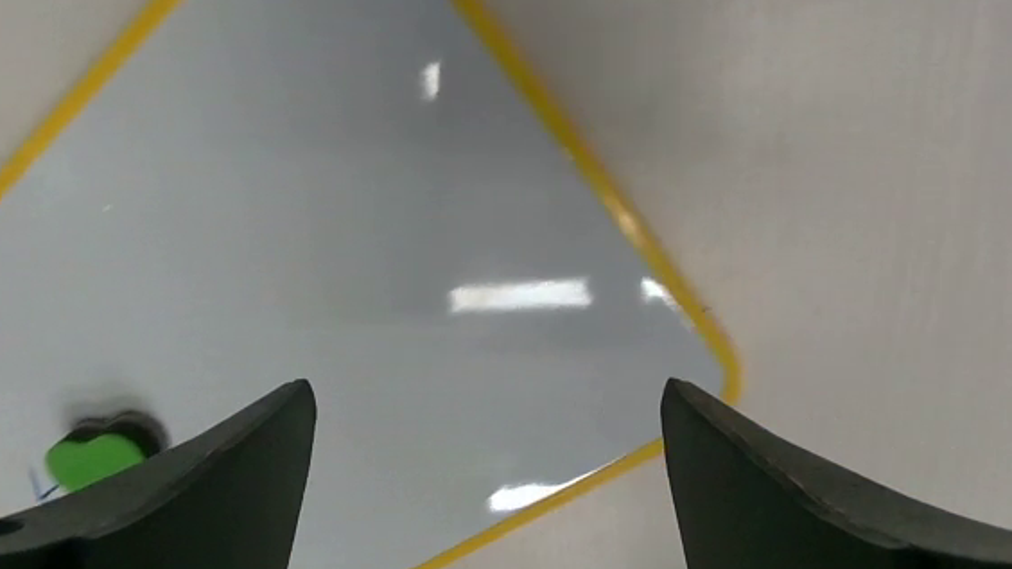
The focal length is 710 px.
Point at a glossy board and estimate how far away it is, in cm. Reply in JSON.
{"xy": [313, 187], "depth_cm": 23.2}
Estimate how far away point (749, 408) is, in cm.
24.9
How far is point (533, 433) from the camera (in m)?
0.262
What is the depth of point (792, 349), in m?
0.238
